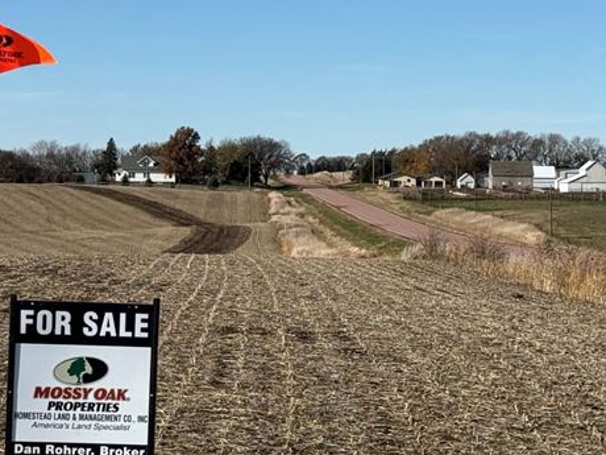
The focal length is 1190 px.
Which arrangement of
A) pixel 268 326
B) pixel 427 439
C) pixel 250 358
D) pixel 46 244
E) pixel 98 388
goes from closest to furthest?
pixel 98 388 < pixel 427 439 < pixel 250 358 < pixel 268 326 < pixel 46 244

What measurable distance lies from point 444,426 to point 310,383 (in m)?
2.40

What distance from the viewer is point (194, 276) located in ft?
87.4

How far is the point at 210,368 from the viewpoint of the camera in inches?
517

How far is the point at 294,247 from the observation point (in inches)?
2200

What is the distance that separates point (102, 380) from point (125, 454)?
428 mm

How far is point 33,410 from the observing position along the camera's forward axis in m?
6.55

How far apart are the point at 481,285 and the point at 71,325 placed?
70.3 feet

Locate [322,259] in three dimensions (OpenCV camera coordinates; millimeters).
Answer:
(604, 998, 37600)

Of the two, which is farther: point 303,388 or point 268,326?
point 268,326

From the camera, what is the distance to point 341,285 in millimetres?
25323

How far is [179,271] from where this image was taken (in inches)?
1115

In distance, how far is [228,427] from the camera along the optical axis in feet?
32.5

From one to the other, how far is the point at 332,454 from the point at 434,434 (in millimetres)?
1195

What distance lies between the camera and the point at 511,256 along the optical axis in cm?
3434

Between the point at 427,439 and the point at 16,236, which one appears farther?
the point at 16,236

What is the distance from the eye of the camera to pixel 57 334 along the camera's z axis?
651cm

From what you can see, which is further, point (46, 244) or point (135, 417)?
point (46, 244)

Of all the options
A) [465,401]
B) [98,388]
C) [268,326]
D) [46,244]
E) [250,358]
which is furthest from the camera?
[46,244]

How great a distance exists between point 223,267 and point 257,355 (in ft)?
54.1

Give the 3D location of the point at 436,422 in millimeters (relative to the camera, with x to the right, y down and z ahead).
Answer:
(1164, 1699, 10331)

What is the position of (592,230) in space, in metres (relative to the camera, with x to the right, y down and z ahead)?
(16.69, 0.15, 68.16)

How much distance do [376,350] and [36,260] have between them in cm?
1511
